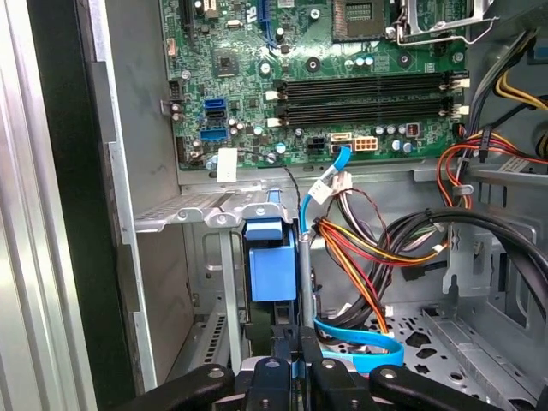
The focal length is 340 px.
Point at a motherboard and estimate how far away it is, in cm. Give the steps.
Pixel: (288, 81)
Opposite edges: (169, 84), (461, 84)
Size in the image = 461 - 169 = 292 px
Real size ≈ 23.2 cm
Distance = focal length × real size / size in the image = 340 × 23.2 / 292 = 27.0 cm
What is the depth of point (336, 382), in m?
0.095
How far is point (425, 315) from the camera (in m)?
0.307
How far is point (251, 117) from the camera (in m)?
0.284
